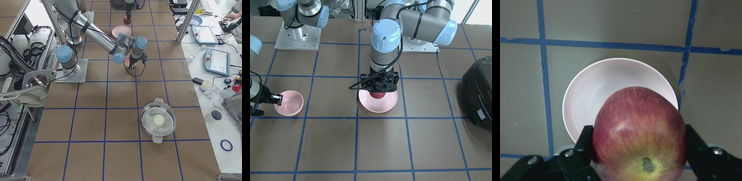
Question: Tell me: the surface at <584, 132> or the apple at <639, 132>, which is nearer the camera?
a: the apple at <639, 132> b: the surface at <584, 132>
Answer: a

Question: Give the depth of the bare plate at <594, 90> relative to the camera.
a: 461 millimetres b: 140 millimetres c: 310 millimetres d: 208 millimetres
Answer: c

Question: Tell me the distance between the bare plate at <594, 90> and the apple at <639, 132>.
a: 212 millimetres b: 136 millimetres
Answer: a

